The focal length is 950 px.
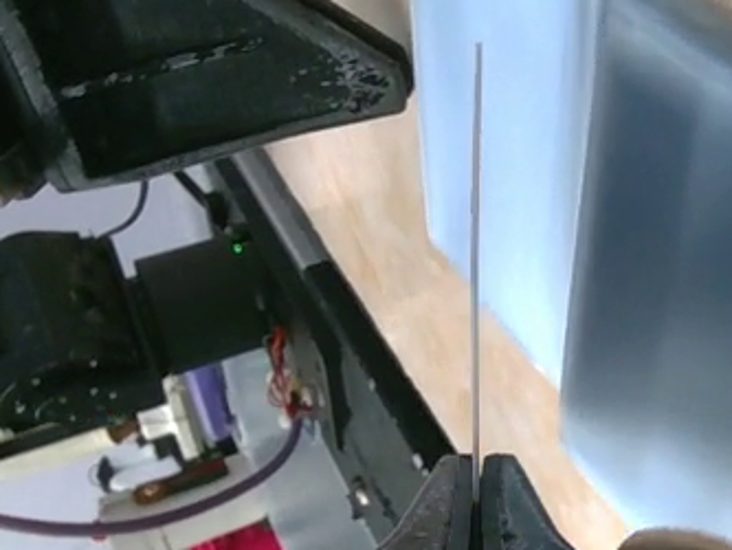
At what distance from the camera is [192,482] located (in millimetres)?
1020

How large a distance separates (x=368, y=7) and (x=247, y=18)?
0.145 ft

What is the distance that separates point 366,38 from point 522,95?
71 mm

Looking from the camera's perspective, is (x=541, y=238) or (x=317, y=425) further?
(x=317, y=425)

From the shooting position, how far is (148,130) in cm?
24.5

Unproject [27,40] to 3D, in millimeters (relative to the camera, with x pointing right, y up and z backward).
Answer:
(-74, 51, -228)

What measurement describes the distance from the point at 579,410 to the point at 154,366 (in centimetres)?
33.0

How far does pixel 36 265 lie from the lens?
460 mm

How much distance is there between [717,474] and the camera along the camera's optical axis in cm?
14.0

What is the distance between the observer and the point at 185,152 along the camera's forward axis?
9.52 inches

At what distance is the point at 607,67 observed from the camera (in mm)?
138

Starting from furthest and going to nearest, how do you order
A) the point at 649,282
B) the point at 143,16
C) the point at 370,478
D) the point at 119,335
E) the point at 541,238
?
the point at 119,335, the point at 370,478, the point at 143,16, the point at 541,238, the point at 649,282

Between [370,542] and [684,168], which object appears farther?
[370,542]

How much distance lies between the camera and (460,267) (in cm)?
22.5

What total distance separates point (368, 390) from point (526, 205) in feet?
0.760

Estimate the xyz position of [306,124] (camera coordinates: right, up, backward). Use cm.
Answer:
(-1.3, 3.7, -24.1)

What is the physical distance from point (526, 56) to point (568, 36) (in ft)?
0.049

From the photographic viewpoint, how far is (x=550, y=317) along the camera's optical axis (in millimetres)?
190

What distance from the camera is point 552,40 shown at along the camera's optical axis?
0.160m

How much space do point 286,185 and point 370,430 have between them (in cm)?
12.5

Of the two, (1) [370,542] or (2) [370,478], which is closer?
(2) [370,478]

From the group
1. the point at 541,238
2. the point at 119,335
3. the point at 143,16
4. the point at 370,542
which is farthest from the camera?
the point at 370,542

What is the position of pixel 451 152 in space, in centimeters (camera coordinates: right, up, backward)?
(1.9, 2.6, -20.9)
